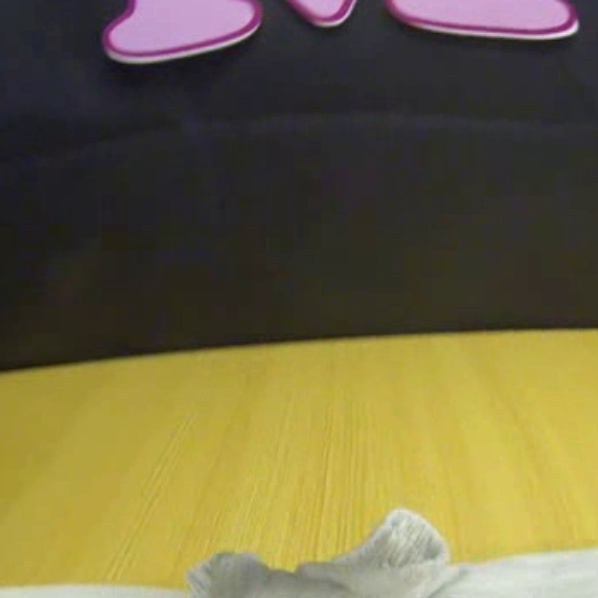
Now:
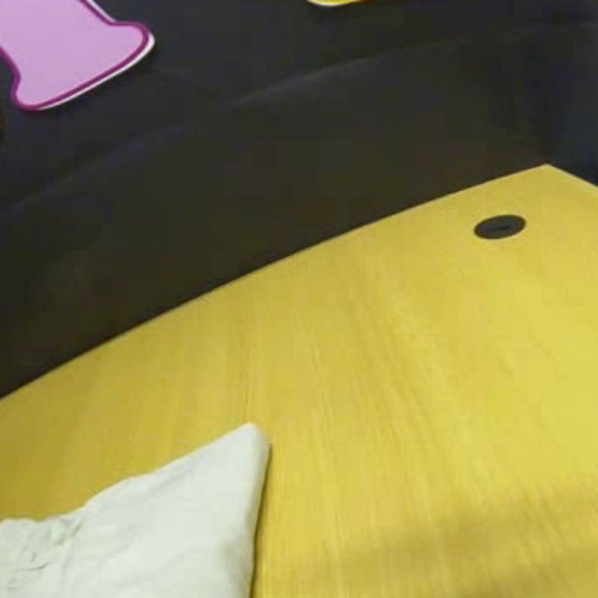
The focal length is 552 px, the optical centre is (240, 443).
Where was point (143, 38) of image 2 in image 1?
[567, 20]
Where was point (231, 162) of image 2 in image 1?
[566, 196]
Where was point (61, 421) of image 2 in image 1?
[219, 428]
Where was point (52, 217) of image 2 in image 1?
[335, 156]
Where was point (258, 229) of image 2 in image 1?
[543, 283]
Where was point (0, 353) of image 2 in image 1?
[142, 303]
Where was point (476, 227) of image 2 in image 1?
out of view
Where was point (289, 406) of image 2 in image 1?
out of view
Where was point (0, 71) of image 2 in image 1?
out of view
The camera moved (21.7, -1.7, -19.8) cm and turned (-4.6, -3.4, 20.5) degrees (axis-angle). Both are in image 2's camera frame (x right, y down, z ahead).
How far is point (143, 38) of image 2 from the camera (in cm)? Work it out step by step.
Same point in image 1: (567, 20)
Lens distortion: too large to triangulate
Estimated depth: about 41.2 cm
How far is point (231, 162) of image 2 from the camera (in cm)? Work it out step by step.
Same point in image 1: (566, 196)
Lens distortion: too large to triangulate
Estimated depth: about 55.3 cm
